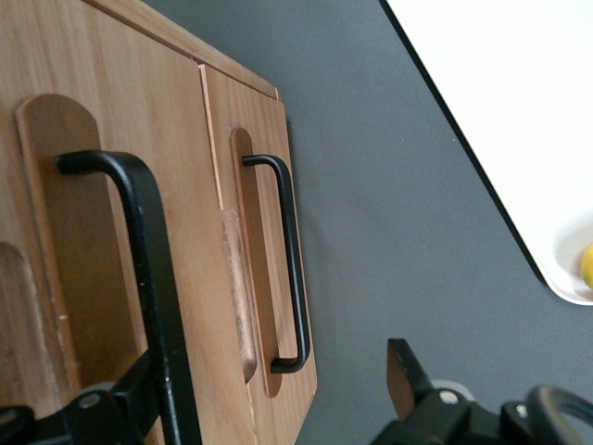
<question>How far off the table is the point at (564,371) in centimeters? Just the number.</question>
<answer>0.0</answer>
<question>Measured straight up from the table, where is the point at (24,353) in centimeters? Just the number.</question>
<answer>29.7</answer>
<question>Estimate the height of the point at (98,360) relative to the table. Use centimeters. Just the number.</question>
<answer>28.0</answer>
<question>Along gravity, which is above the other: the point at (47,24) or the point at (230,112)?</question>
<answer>point at (47,24)</answer>
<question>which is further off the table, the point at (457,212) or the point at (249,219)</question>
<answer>point at (249,219)</answer>
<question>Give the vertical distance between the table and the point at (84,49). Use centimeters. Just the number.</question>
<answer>25.2</answer>
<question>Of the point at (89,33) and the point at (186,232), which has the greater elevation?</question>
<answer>point at (89,33)</answer>
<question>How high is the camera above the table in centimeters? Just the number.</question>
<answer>37.2</answer>
